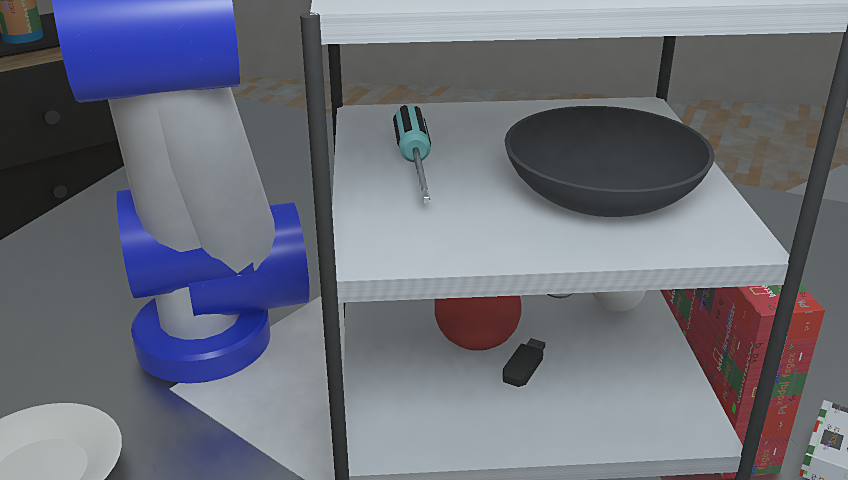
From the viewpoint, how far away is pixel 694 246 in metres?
0.504

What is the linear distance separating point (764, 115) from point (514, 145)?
10.292 ft

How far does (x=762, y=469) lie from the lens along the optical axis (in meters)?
0.759

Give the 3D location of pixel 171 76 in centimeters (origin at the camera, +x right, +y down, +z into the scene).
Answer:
(-17.6, -11.4, 61.5)

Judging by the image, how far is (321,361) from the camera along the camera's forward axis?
899mm

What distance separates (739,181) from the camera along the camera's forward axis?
291.9cm

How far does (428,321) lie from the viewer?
688 millimetres

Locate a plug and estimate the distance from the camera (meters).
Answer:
(523,363), 0.629 meters

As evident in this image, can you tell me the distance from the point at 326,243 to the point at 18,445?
0.493 metres

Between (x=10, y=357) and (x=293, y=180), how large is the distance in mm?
469

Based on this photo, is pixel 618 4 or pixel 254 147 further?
pixel 254 147

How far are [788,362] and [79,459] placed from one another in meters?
0.606

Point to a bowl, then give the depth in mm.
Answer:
(608, 159), 589 mm

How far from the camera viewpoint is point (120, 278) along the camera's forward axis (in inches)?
40.76

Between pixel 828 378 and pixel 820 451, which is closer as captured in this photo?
pixel 820 451

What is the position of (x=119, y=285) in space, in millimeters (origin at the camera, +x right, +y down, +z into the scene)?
(-354, 53, 1023)

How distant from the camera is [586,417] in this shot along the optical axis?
593mm

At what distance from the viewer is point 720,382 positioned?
29.46 inches

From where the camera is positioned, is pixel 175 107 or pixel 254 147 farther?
pixel 254 147
